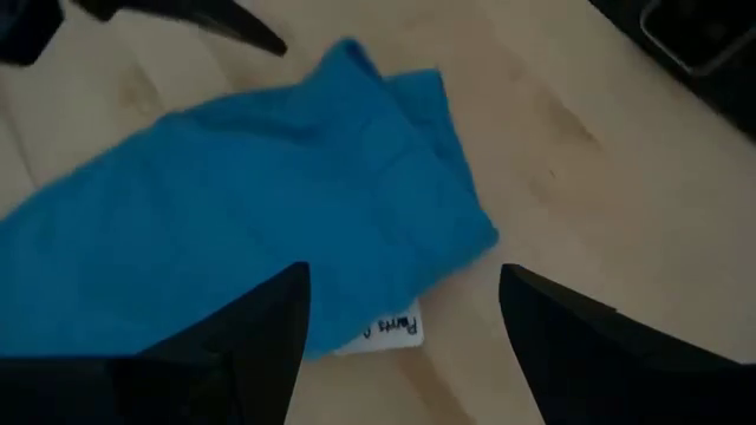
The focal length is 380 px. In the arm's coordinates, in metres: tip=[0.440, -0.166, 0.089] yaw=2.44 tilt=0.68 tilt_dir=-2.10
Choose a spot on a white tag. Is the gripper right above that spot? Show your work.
White tag: at (395, 332)
Where the gripper would land: (426, 309)
Error right in the picture ~ -0.017 m
Error up in the picture ~ -0.011 m
Picture right, in the arm's axes = (cos(yaw), sin(yaw)) = (cos(2.44), sin(2.44)) = (-0.764, 0.645)
Picture up, in the arm's axes = (-sin(yaw), cos(yaw)) = (-0.645, -0.764)
Move = error right * picture right + error up * picture up = -0.017 * (-0.764, 0.645) + (-0.011) * (-0.645, -0.764) = (0.020, -0.003) m
Target = tip + move = (0.440, -0.166) + (0.020, -0.003) = (0.460, -0.169) m
Distance to move = sqrt(0.020**2 + (-0.003)**2) = 0.02022 m
Lined up (within 0.02 m)? 0.02022 >= 0.02, so no
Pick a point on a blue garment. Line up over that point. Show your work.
Blue garment: at (311, 171)
Where the gripper would land: (426, 309)
Error right in the picture ~ -0.055 m
Error up in the picture ~ 0.067 m
Picture right, in the arm's axes = (cos(yaw), sin(yaw)) = (cos(2.44), sin(2.44)) = (-0.764, 0.645)
Picture up, in the arm's axes = (-sin(yaw), cos(yaw)) = (-0.645, -0.764)
Move = error right * picture right + error up * picture up = -0.055 * (-0.764, 0.645) + 0.067 * (-0.645, -0.764) = (-0.001, -0.087) m
Target = tip + move = (0.440, -0.166) + (-0.001, -0.087) = (0.439, -0.253) m
Distance to move = sqrt((-0.001)**2 + (-0.087)**2) = 0.087 m
Lined up before moving (within 0.02 m)? 0.087 >= 0.02, so no
